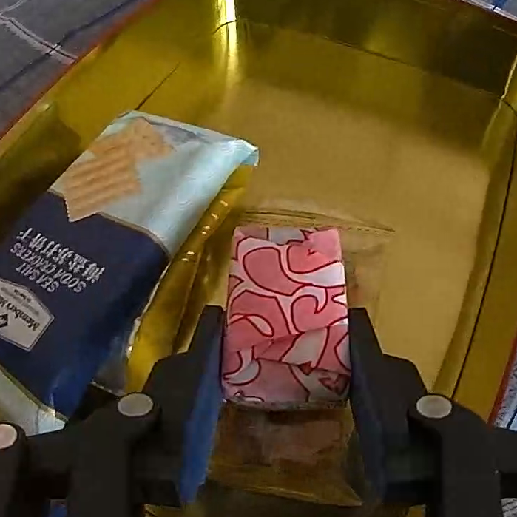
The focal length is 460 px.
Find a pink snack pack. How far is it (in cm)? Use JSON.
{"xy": [284, 353], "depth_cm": 10.2}
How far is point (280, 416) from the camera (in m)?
0.115
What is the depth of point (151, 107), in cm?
21.4
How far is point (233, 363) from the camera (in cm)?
10.1
